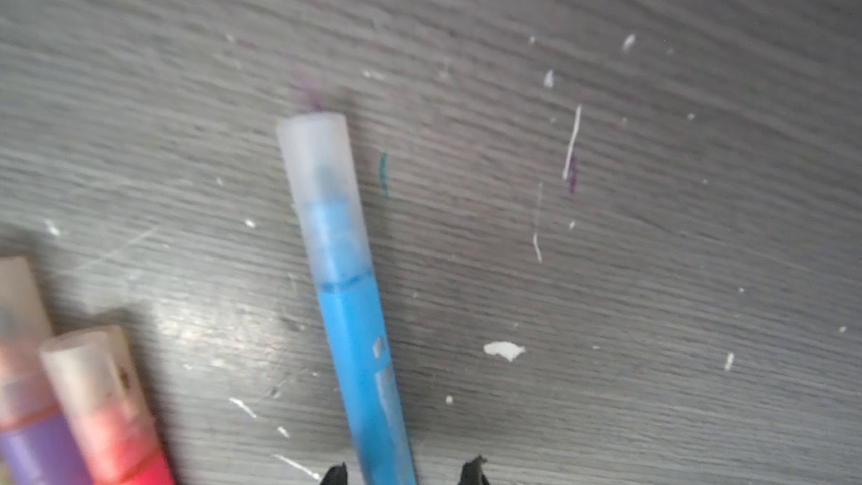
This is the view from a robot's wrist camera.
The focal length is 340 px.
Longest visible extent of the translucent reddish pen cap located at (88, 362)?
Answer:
3.8 cm
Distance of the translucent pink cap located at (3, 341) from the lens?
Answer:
7.7 cm
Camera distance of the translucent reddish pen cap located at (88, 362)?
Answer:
8.1 cm
